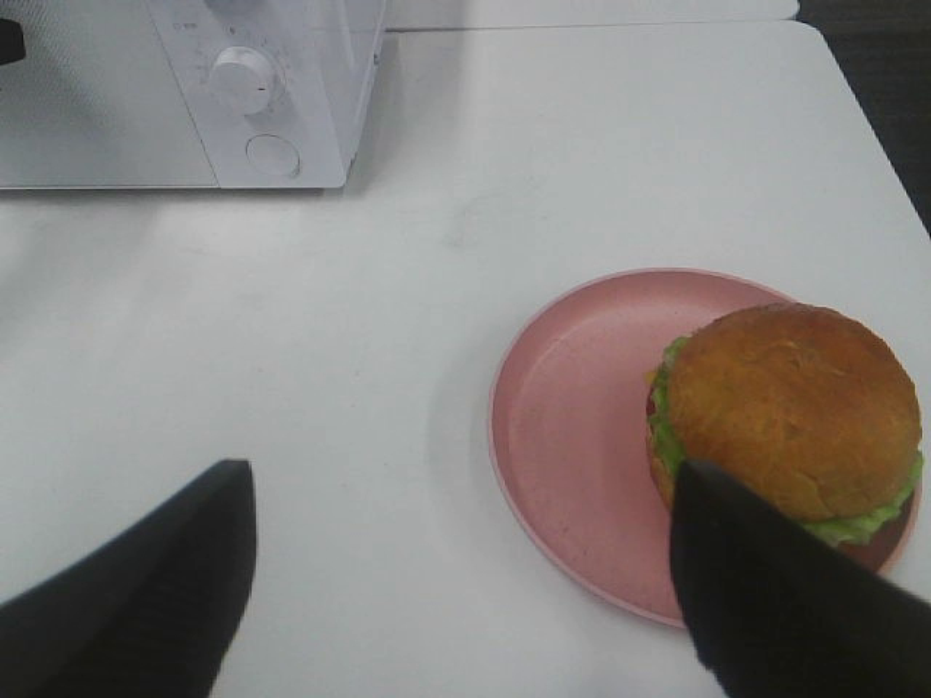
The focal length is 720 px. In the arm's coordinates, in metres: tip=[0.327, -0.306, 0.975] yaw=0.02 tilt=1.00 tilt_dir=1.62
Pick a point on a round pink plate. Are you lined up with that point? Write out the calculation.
Round pink plate: pixel (582, 435)
Where the gripper would land if lowered vertically: below the image
Gap right in the image ≈ 0.057 m
Gap up in the image ≈ 0.137 m
Image right, in the arm's axes = (cos(yaw), sin(yaw)) = (cos(0.02), sin(0.02)) = (1.000, 0.020)
Image up, in the arm's axes = (-sin(yaw), cos(yaw)) = (-0.020, 1.000)
Move = gap right × image right + gap up × image up = 0.057 × (1.000, 0.020) + 0.137 × (-0.020, 1.000) = (0.054, 0.138) m
Goal = tip + move = (0.327, -0.306) + (0.054, 0.138) = (0.381, -0.168) m
Length of the move = √(0.054² + 0.138²) = 0.148 m
Lined up (within 0.02 m)? 0.148 ≥ 0.02, so no
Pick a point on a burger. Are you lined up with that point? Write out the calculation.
Burger: pixel (787, 410)
Where the gripper would land if lowered vertically: below the image
Gap right in the image ≈ 0.126 m
Gap up in the image ≈ 0.098 m
Image right, in the arm's axes = (cos(yaw), sin(yaw)) = (cos(0.02), sin(0.02)) = (1.000, 0.020)
Image up, in the arm's axes = (-sin(yaw), cos(yaw)) = (-0.020, 1.000)
Move = gap right × image right + gap up × image up = 0.126 × (1.000, 0.020) + 0.098 × (-0.020, 1.000) = (0.124, 0.101) m
Goal = tip + move = (0.327, -0.306) + (0.124, 0.101) = (0.451, -0.205) m
Length of the move = √(0.124² + 0.101²) = 0.160 m
Lined up (within 0.02 m)? 0.160 ≥ 0.02, so no
